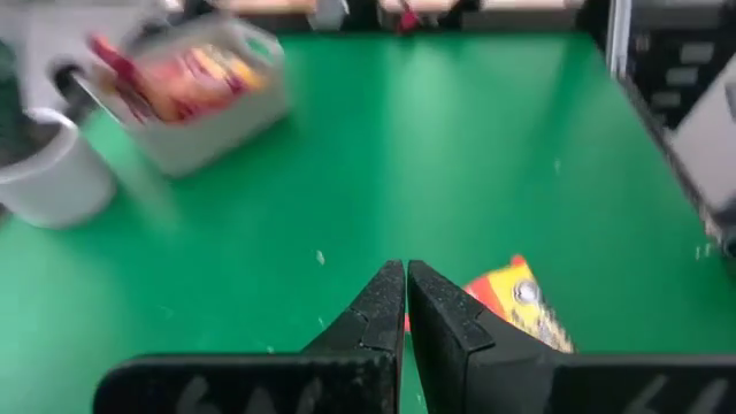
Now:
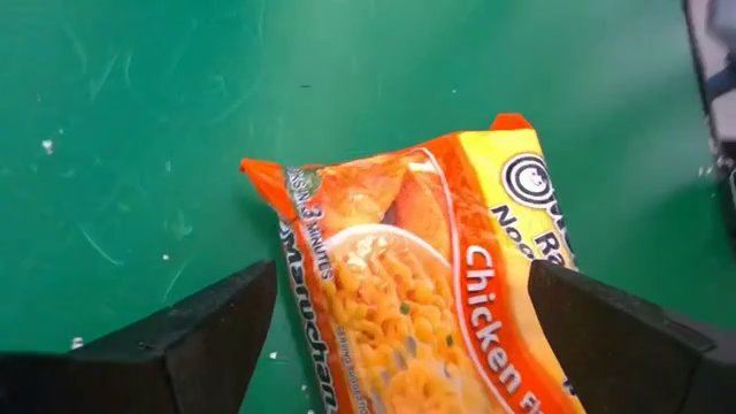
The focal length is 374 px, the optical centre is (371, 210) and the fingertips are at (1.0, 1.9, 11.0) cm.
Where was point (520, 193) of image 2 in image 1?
[521, 300]
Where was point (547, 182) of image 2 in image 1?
[536, 292]
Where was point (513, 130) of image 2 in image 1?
[517, 265]
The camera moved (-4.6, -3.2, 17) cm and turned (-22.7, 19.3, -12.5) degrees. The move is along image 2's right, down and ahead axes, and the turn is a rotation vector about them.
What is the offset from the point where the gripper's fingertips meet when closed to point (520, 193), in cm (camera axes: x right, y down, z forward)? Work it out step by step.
In image 1: (521, 300)
Lens distortion: small
Corrected for the turn = (521, 300) rotated by (22.7, -19.3, 12.5) degrees = (380, 163)
Disparity in x = 380 - 520 = -140 px
Pixels from centre = 380 - 371 = 9 px
Depth = (focal length * move right - pixels from centre * move ahead) / disparity = (374 * (-4.6) - 9 * 17) / (-140) = (-1720.4 - 153) / (-140) = -1873.4 / (-140) = 13.4 cm
Right of the camera = (x - centre x) * depth / focal length = (520 - 371) * 13.4 / 374 = 5.3 cm
Down from the camera = (y - centre y) * depth / focal length = (193 - 210) * 13.4 / 374 = -0.6 cm
Offset = (right, down, depth) - fingertips = (5.3, -0.6, 13.4) - (1.0, 1.9, 11.0) = (4.3, -2.5, 2.4) cm
Between the fingers? no
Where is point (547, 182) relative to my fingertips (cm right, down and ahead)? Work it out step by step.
In image 1: (536, 292)
Lens distortion: small
Corrected for the turn = (536, 292) rotated by (22.7, -19.3, 12.5) degrees = (395, 159)
Disparity in x = 395 - 547 = -152 px
Pixels from centre = 395 - 371 = 24 px
Depth = (focal length * move right - pixels from centre * move ahead) / disparity = (374 * (-4.6) - 24 * 17) / (-152) = (-1720.4 - 408) / (-152) = -2128.4 / (-152) = 14.0 cm
Right of the camera = (x - centre x) * depth / focal length = (547 - 371) * 14.0 / 374 = 6.6 cm
Down from the camera = (y - centre y) * depth / focal length = (182 - 210) * 14.0 / 374 = -1.0 cm
Offset = (right, down, depth) - fingertips = (6.6, -1.0, 14.0) - (1.0, 1.9, 11.0) = (5.6, -2.9, 3.0) cm
Between the fingers? no
